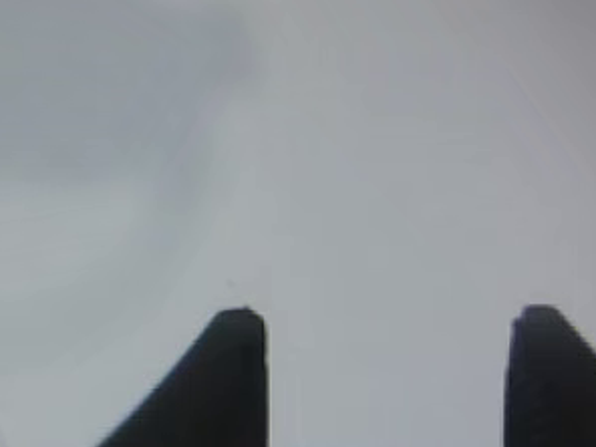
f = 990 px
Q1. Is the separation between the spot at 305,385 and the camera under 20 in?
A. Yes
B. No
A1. A. Yes

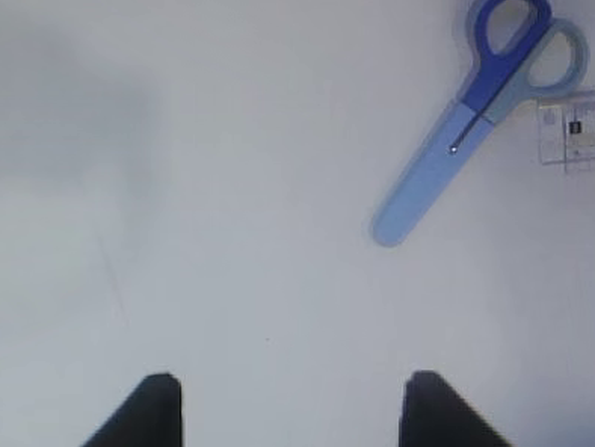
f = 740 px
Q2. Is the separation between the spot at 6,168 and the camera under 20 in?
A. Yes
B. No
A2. A. Yes

